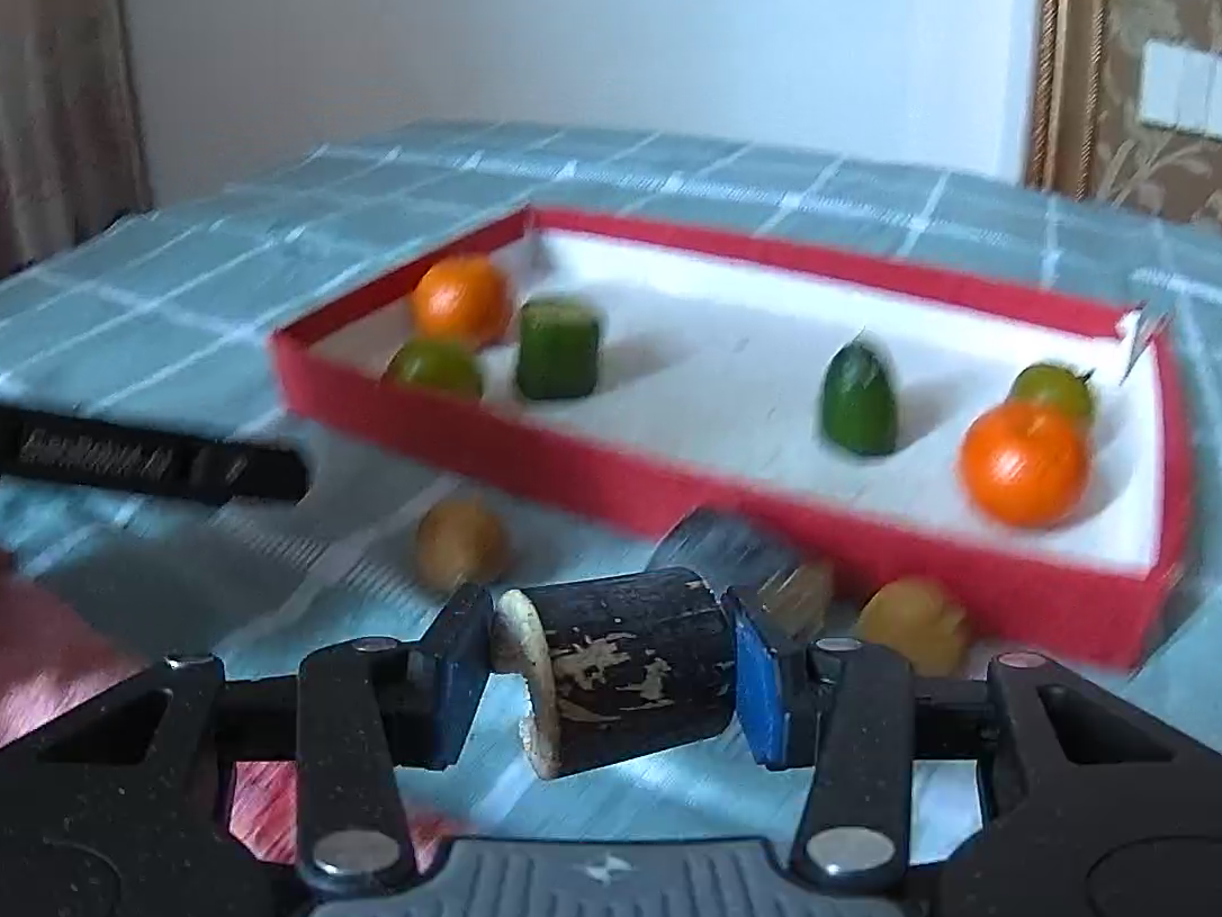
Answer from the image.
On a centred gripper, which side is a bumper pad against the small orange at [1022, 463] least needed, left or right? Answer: left
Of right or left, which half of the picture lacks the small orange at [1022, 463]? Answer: left
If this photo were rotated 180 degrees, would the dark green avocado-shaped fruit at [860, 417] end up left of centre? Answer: yes
